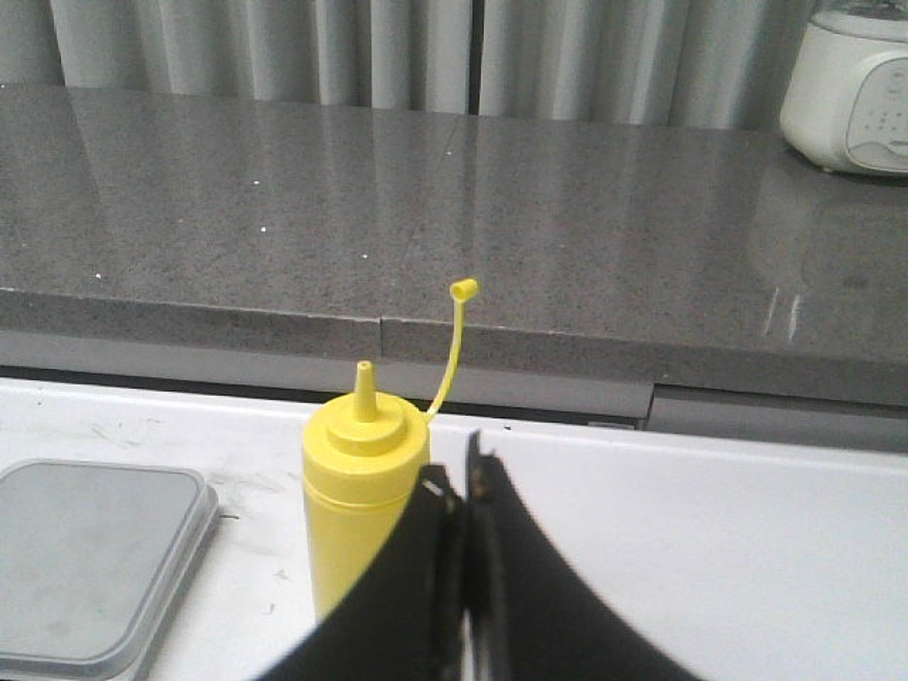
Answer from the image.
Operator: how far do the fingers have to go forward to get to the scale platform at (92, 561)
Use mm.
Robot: Around 239 mm to go.
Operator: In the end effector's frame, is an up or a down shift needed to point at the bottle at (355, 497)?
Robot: Move down.
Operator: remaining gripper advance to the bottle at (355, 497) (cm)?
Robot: Roughly 17.0 cm ahead of the tips.
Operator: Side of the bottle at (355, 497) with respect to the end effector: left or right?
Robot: Confirmed: left.
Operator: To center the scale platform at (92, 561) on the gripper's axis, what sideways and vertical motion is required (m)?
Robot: You'd move 0.214 m left and 0.204 m down.
